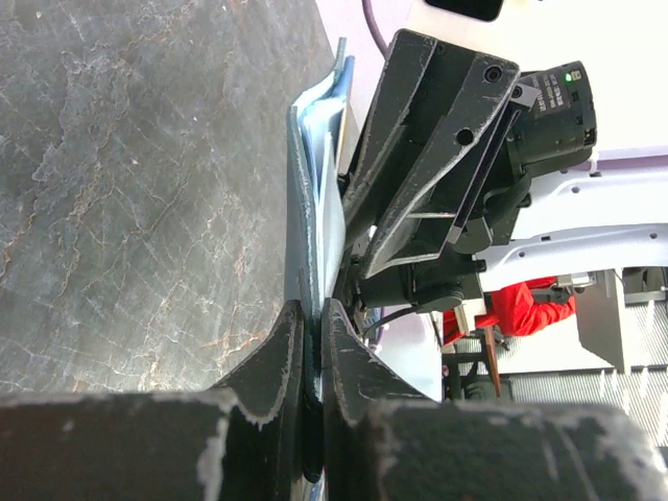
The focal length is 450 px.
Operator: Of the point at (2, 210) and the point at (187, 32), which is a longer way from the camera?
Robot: The point at (187, 32).
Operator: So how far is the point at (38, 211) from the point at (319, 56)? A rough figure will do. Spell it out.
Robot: Four hundred sixty-nine millimetres.
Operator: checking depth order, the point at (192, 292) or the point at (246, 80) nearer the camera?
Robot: The point at (192, 292).
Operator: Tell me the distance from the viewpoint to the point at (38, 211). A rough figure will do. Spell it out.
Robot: One hundred eighty-one millimetres.
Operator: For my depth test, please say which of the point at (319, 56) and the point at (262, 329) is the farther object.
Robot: The point at (319, 56).
